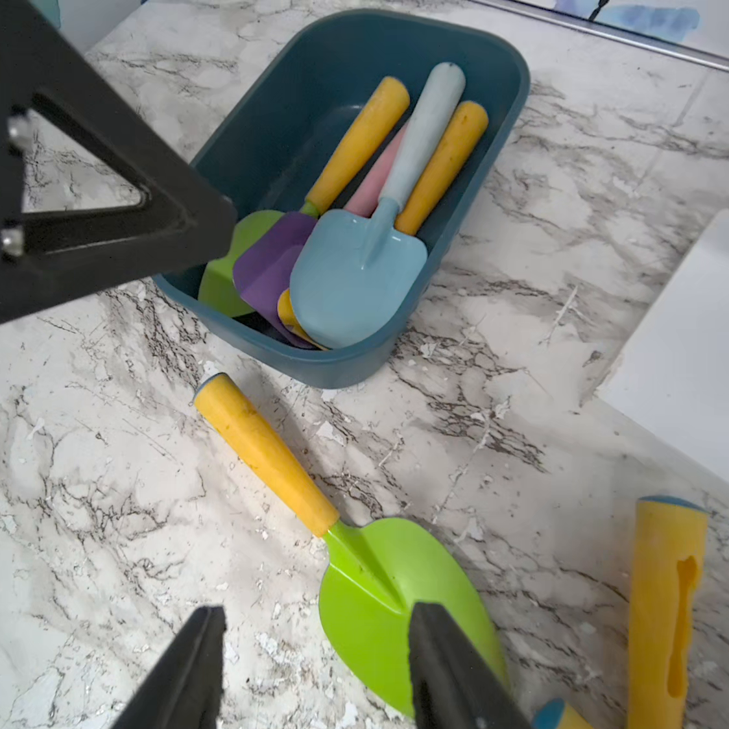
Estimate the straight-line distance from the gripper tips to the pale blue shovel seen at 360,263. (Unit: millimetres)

195 mm

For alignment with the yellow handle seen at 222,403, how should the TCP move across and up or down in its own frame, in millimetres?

left by 47 mm and down by 27 mm

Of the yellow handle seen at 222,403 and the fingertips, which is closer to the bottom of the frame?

the fingertips

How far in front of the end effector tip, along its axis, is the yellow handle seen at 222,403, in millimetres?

147 mm

